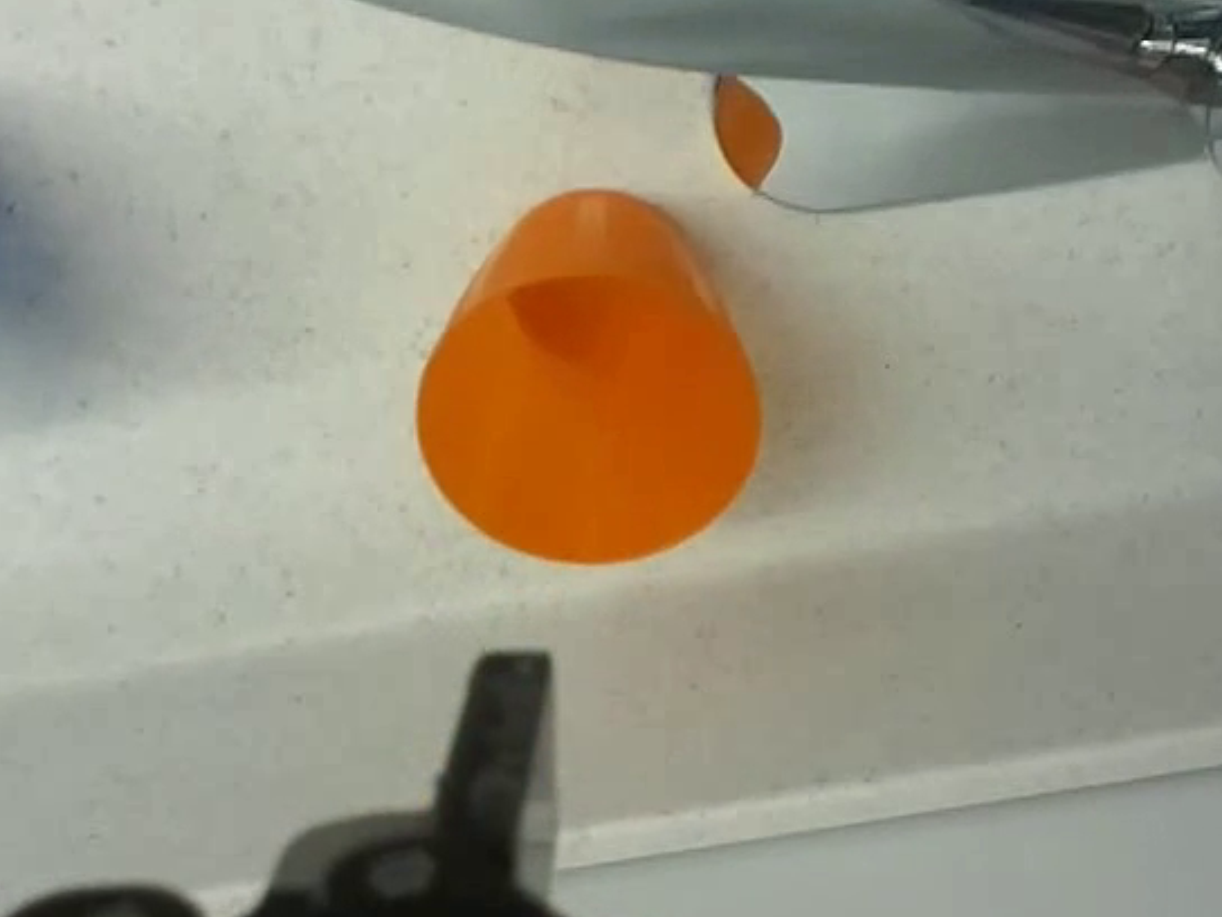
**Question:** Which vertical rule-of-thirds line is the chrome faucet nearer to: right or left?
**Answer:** right

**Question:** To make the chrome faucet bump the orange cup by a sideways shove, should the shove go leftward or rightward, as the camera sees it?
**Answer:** leftward

